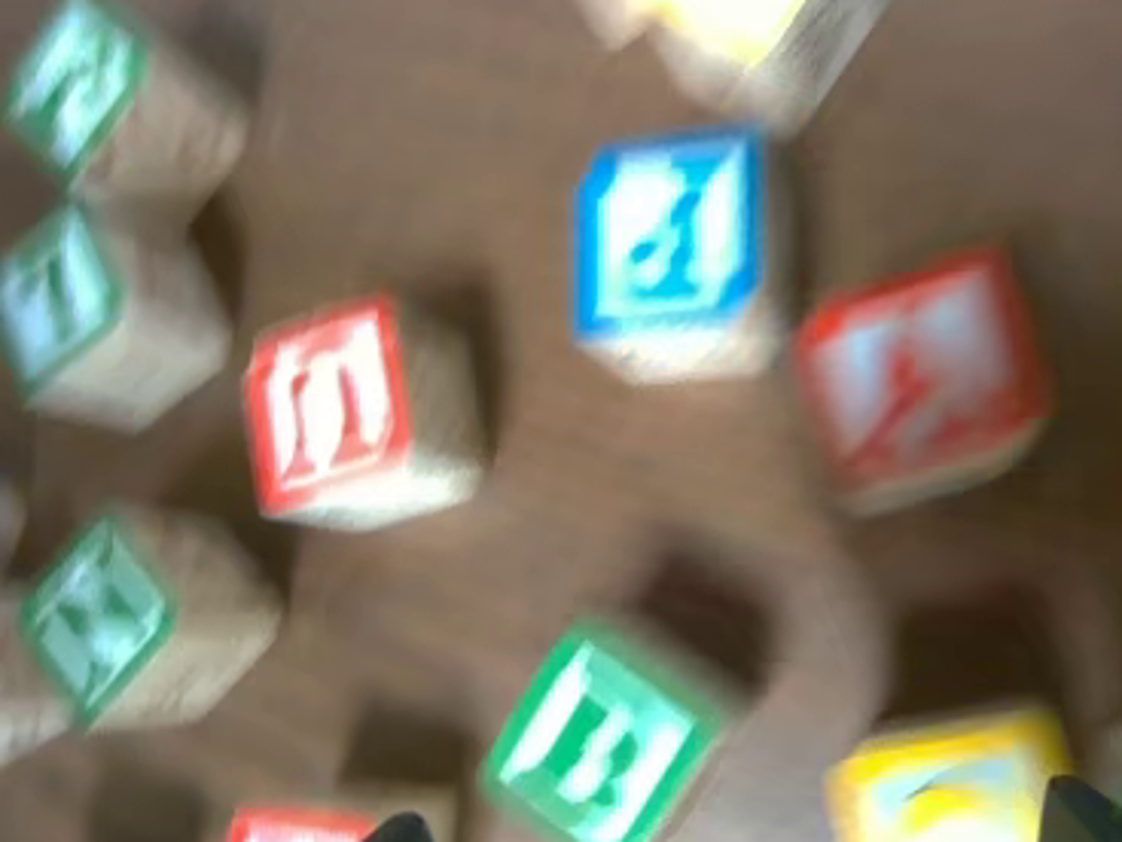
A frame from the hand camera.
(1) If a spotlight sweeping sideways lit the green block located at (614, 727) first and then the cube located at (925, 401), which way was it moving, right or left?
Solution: right
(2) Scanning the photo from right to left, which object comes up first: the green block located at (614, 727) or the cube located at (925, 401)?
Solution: the cube
